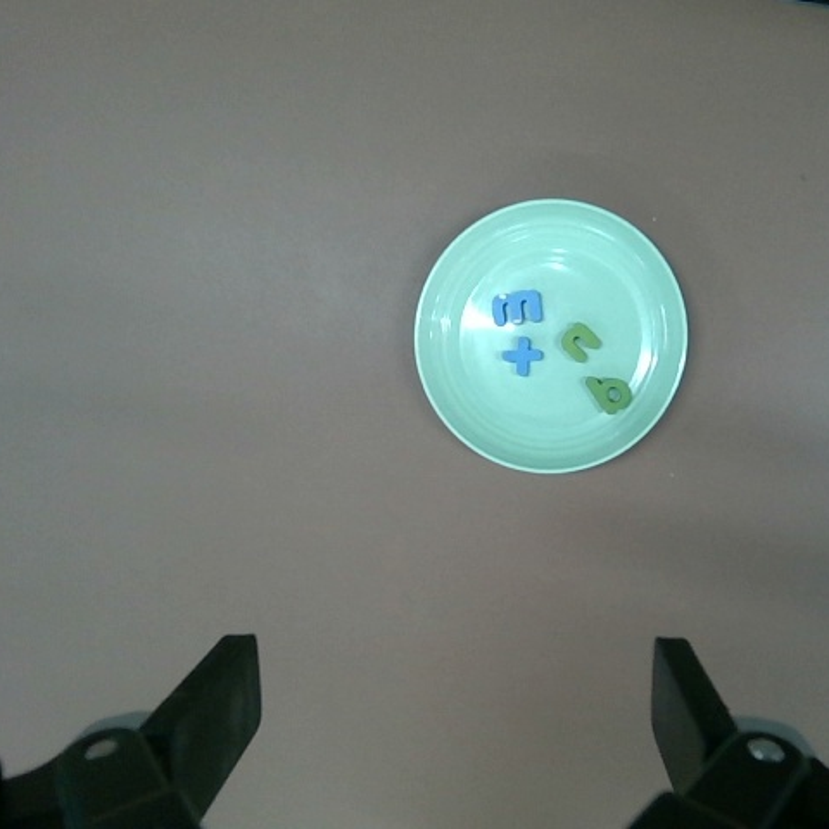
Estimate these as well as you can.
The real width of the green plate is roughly 199 mm.
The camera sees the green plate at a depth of 512 mm.
